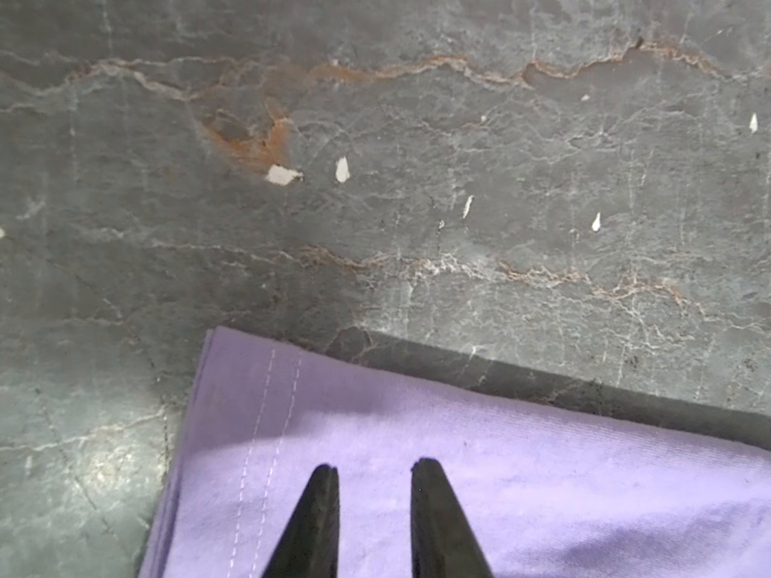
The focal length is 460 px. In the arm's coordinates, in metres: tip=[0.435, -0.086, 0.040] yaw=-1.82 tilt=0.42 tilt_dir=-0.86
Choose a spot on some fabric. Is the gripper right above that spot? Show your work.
Fabric: at (667, 546)
Where the gripper would land: (348, 434)
Gap right in the image ≈ 0.102 m
Gap up in the image ≈ -0.047 m
Image right, in the arm's axes = (cos(yaw), sin(yaw)) = (cos(-1.82), sin(-1.82)) = (-0.247, -0.969)
Image up, in the arm's axes = (-sin(yaw), cos(yaw)) = (0.969, -0.247)
Move = gap right · image right + gap up · image up = 0.102 · (-0.247, -0.969) + (-0.047) · (0.969, -0.247) = (-0.071, -0.087) m
Goal = tip + move = (0.435, -0.086) + (-0.071, -0.087) = (0.364, -0.173) m
Length of the move = √((-0.071)² + (-0.087)²) = 0.112 m
Lined up (within 0.02 m)? 0.112 ≥ 0.02, so no
